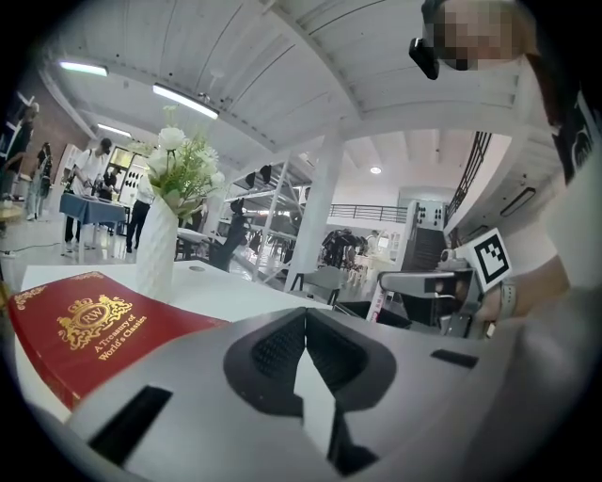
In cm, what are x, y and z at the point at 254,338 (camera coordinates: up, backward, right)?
(-6.5, -8.1, -3.2)

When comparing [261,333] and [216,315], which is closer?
[261,333]

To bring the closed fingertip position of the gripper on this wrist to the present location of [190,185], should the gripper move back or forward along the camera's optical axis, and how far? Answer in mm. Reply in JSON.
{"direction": "forward", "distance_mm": 88}

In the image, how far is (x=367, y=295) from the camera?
276.1 cm

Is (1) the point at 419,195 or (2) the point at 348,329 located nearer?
(2) the point at 348,329

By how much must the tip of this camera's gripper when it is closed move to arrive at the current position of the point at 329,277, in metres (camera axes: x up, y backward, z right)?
(-0.371, -1.465, 0.304)

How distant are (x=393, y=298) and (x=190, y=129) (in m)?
5.823

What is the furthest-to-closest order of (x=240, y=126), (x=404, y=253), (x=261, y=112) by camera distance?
(x=404, y=253) > (x=240, y=126) > (x=261, y=112)

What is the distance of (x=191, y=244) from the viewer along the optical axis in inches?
43.96

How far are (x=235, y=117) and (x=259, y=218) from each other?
203.0 centimetres

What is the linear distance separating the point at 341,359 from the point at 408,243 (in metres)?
3.259

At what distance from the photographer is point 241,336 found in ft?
0.266

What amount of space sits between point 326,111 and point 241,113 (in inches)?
58.88

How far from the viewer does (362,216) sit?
7.023 meters

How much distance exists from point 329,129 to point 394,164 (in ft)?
21.156

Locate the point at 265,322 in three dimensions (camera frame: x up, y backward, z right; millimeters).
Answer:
(-56, -88, -25)

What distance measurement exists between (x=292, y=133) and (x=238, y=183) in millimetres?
1411

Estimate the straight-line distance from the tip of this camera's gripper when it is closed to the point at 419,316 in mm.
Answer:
194

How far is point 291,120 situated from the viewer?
77.05 inches

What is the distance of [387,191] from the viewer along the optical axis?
6427 mm

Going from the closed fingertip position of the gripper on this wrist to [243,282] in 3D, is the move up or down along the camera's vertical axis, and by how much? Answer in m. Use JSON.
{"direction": "down", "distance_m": 0.104}

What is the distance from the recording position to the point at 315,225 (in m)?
1.666

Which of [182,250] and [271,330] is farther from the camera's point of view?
[182,250]

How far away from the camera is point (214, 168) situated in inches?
9.02

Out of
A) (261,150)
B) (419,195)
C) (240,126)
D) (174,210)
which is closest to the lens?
(174,210)

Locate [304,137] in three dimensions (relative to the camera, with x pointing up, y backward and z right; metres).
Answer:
(1.797, -2.181, 0.035)

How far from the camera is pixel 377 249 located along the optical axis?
11.942ft
